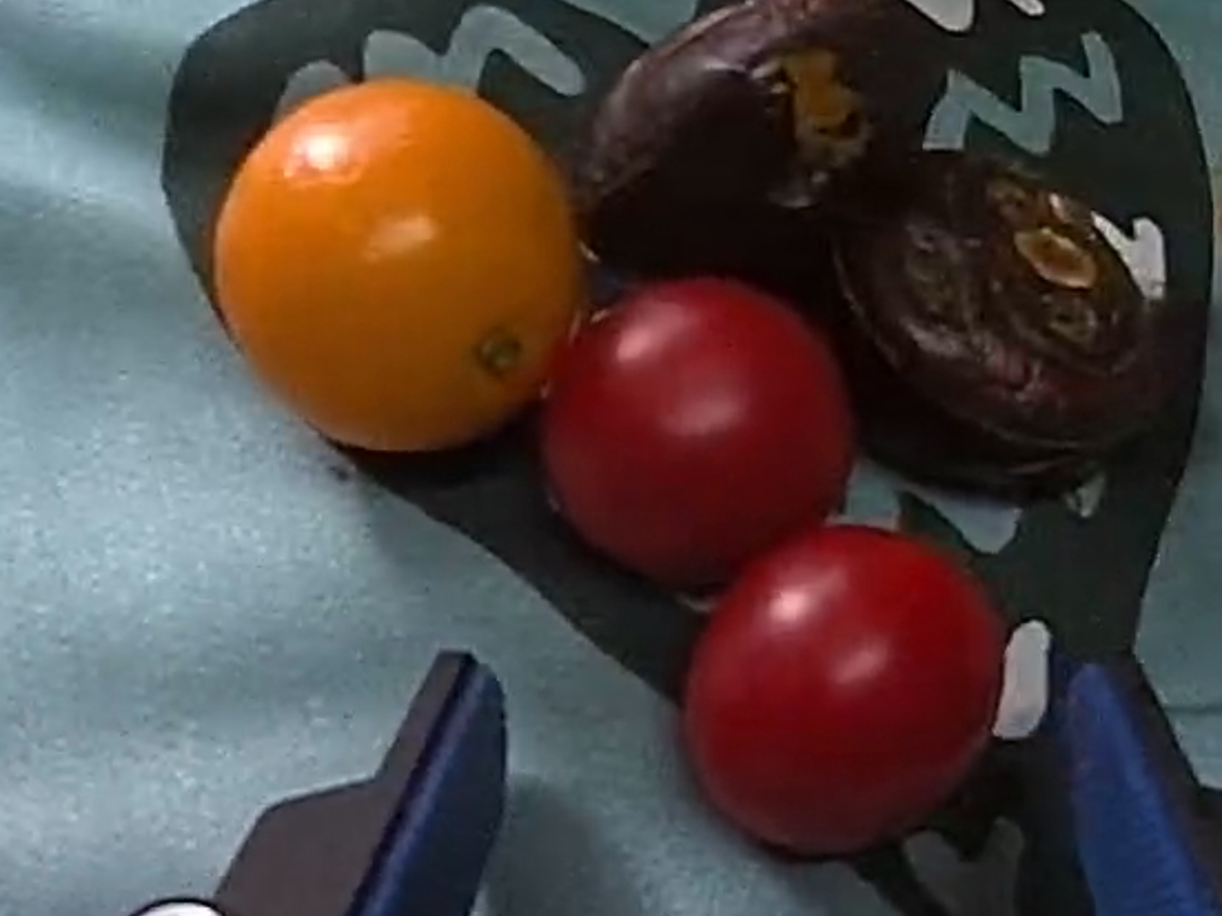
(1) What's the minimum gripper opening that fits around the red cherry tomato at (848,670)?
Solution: 27 millimetres
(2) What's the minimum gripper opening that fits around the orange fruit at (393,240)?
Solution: 38 millimetres
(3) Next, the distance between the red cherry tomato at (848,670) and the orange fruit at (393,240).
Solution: 57 millimetres
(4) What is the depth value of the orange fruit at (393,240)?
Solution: 124 millimetres
